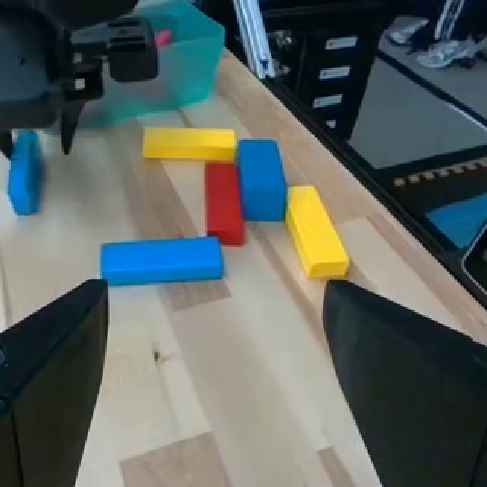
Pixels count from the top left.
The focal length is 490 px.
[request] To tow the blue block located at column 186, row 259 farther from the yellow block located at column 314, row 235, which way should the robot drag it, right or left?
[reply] Left
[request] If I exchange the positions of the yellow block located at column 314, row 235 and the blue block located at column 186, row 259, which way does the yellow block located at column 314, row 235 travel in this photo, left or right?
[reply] Left
